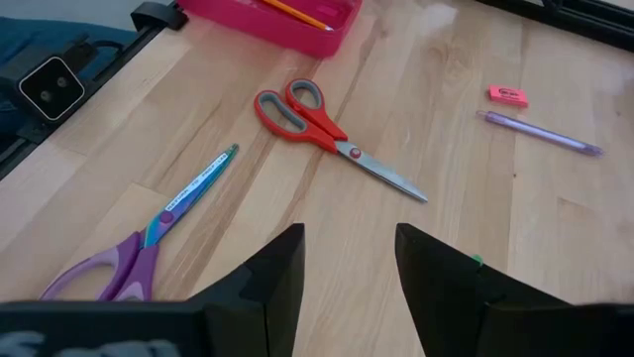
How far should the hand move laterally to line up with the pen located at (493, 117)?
18.6 cm right or so.

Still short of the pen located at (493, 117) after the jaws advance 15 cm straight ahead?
Yes

